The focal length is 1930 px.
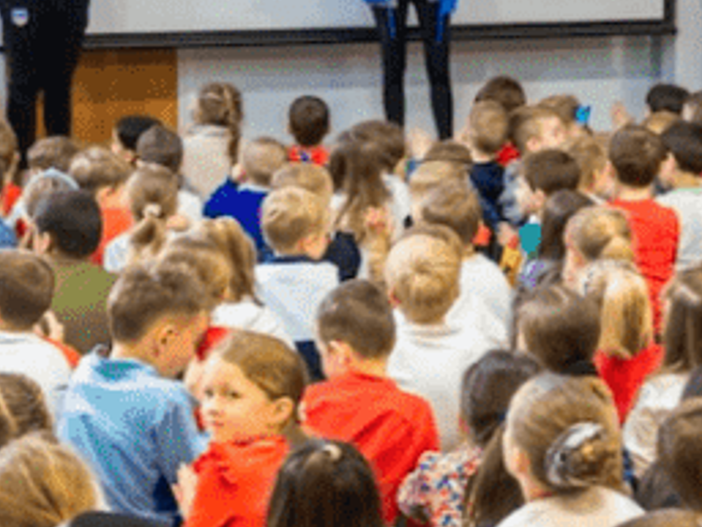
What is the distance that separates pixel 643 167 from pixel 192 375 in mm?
1817

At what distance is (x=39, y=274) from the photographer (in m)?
3.63

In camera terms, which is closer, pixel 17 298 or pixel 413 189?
pixel 17 298

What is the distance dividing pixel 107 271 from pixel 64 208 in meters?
0.19

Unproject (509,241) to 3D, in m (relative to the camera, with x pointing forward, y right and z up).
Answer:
(5.36, 0.44, 0.06)

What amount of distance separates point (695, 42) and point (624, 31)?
46 cm

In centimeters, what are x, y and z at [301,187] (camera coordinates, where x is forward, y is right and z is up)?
(442, -11, 18)

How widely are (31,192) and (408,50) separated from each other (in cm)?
434

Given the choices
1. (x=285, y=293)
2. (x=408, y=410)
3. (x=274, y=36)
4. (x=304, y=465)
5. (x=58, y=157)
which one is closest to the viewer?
(x=304, y=465)

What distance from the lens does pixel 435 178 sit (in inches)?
189

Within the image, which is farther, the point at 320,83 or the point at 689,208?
the point at 320,83

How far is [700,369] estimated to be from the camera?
321cm

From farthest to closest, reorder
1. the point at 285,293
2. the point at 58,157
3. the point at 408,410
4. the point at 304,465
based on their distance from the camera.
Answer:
the point at 58,157
the point at 285,293
the point at 408,410
the point at 304,465

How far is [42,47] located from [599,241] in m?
4.17

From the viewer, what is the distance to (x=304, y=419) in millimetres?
3250

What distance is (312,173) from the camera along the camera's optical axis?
4700mm

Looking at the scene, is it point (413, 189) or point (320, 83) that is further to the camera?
point (320, 83)

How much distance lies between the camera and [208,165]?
6230 mm

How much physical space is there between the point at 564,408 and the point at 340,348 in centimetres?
73

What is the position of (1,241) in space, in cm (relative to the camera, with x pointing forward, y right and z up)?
(462, -84, 5)

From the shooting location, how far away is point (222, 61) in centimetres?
850

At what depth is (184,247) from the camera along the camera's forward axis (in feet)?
12.5

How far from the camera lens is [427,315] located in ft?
12.3
